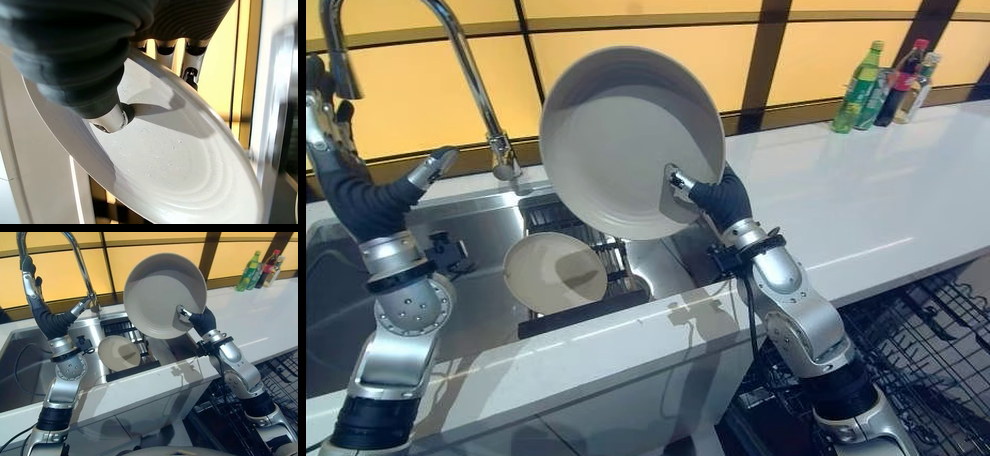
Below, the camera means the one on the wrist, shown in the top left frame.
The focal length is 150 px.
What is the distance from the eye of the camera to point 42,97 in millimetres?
159

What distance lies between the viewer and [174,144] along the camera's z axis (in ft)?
0.42

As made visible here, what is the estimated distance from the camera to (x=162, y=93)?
0.10 m

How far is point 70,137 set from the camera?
7.21 inches

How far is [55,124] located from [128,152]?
94mm

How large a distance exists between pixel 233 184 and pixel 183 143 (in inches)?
1.65

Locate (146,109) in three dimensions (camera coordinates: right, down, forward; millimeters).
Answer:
(4, -8, 120)

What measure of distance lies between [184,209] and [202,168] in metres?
0.07

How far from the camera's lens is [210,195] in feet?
0.41

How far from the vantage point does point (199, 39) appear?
3.27 inches

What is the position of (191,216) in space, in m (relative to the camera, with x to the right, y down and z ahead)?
(0.052, 0.102, 0.155)

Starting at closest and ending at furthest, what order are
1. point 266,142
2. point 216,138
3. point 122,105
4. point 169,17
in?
point 169,17 < point 216,138 < point 122,105 < point 266,142

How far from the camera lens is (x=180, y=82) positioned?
6.8 cm

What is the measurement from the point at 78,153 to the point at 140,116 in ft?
0.36

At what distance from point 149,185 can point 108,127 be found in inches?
4.77

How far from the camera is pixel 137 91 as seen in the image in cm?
11.2

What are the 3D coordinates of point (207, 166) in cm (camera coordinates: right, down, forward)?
(5.1, 3.7, 11.4)

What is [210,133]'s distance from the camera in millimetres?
91

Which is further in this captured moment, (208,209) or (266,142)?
(266,142)

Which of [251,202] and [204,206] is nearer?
[251,202]

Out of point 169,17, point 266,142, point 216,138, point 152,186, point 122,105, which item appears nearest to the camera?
point 169,17

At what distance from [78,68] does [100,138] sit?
0.14m

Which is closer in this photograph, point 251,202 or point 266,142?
point 251,202
